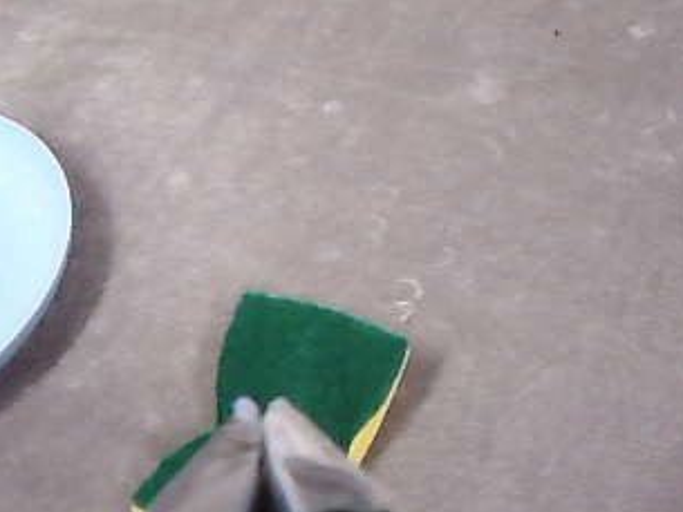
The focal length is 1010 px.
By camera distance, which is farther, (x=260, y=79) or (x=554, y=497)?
(x=260, y=79)

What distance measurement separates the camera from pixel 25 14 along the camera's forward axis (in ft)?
1.872

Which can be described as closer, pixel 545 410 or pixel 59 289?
pixel 545 410

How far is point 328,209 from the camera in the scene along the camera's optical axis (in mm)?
457

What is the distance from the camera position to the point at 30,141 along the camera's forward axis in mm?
455

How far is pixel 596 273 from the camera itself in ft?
1.386

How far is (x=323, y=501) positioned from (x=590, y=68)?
43.8cm

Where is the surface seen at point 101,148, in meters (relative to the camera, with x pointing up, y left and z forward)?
(0.053, 0.119, 0.493)

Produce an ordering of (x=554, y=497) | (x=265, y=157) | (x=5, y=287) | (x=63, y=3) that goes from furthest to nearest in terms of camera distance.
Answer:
1. (x=63, y=3)
2. (x=265, y=157)
3. (x=5, y=287)
4. (x=554, y=497)

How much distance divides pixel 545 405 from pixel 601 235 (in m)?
0.089

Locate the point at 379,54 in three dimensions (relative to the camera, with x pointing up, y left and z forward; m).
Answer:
(0.105, -0.020, 0.525)

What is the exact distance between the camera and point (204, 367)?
40.4 centimetres

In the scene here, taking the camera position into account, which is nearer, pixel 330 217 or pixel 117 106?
pixel 330 217

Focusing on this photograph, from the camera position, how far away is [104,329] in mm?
419

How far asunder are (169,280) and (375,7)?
209mm

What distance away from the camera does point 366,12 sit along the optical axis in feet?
1.800

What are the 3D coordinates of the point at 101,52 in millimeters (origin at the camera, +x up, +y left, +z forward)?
(112, 131, 543)

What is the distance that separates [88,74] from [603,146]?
265 mm

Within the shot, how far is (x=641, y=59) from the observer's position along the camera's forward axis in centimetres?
50.7

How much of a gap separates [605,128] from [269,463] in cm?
39.6

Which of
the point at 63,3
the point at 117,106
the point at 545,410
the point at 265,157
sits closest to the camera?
the point at 545,410

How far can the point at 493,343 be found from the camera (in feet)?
1.323
